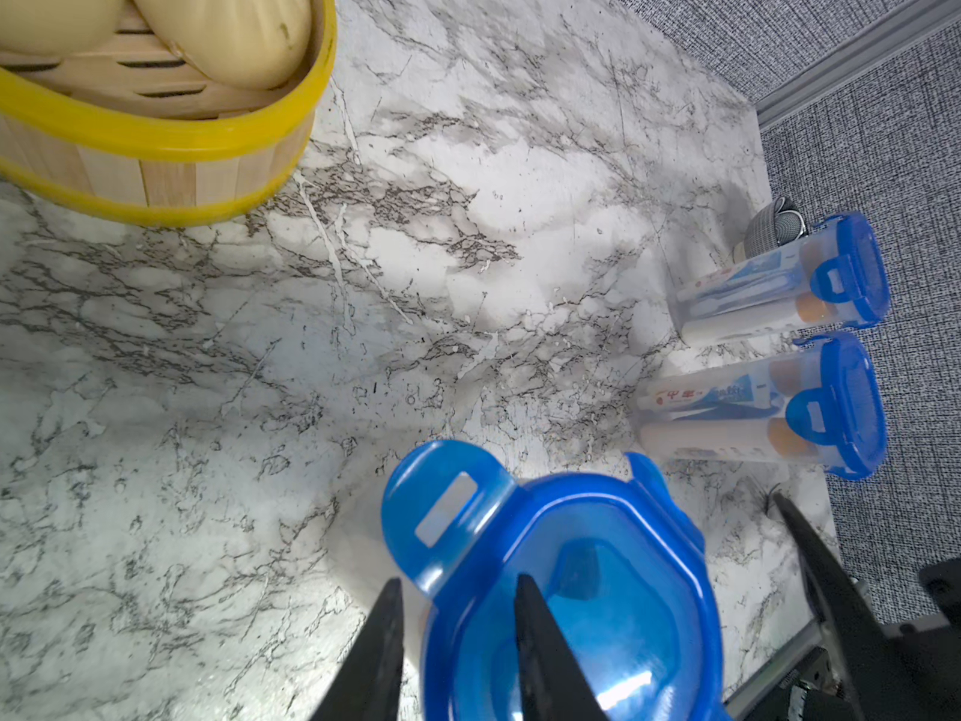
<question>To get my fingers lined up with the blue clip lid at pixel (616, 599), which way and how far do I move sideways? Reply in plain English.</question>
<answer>4.1 centimeters to the right to line up with the blue clip lid at pixel (616, 599).</answer>
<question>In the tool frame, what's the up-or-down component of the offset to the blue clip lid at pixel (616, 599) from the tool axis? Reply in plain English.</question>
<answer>0.5 centimeters down relative to the gripper axis.</answer>
